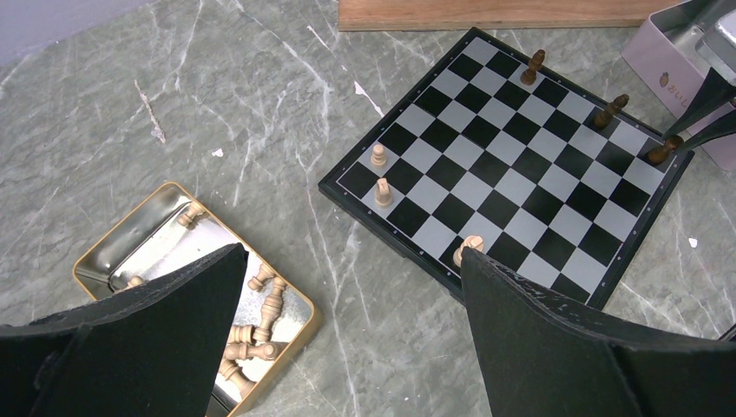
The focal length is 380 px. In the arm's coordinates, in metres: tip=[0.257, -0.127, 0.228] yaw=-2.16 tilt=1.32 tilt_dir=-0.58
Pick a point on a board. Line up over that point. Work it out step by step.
Board: at (504, 171)
Going straight down, the gripper lands at: (363, 327)
Offset right in the image ≈ 0.144 m
Offset up in the image ≈ 0.152 m
Image right, in the arm's axes = (cos(yaw), sin(yaw)) = (cos(-2.16), sin(-2.16)) = (-0.556, -0.831)
Image up, in the arm's axes = (-sin(yaw), cos(yaw)) = (0.831, -0.556)
Move = offset right * image right + offset up * image up = 0.144 * (-0.556, -0.831) + 0.152 * (0.831, -0.556) = (0.046, -0.204) m
Goal = tip + move = (0.257, -0.127) + (0.046, -0.204) = (0.303, -0.331) m
Distance to move = sqrt(0.046^2 + (-0.204)^2) = 0.209 m
Already lined up (within 0.02 m)? 0.209 >= 0.02, so no
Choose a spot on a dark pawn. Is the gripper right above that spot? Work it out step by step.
Dark pawn: at (617, 104)
Going straight down, the gripper lands at: (363, 327)
Offset right in the image ≈ 0.254 m
Offset up in the image ≈ 0.208 m
Image right, in the arm's axes = (cos(yaw), sin(yaw)) = (cos(-2.16), sin(-2.16)) = (-0.556, -0.831)
Image up, in the arm's axes = (-sin(yaw), cos(yaw)) = (0.831, -0.556)
Move = offset right * image right + offset up * image up = 0.254 * (-0.556, -0.831) + 0.208 * (0.831, -0.556) = (0.032, -0.327) m
Goal = tip + move = (0.257, -0.127) + (0.032, -0.327) = (0.289, -0.454) m
Distance to move = sqrt(0.032^2 + (-0.327)^2) = 0.329 m
Lined up (within 0.02 m)? 0.329 >= 0.02, so no
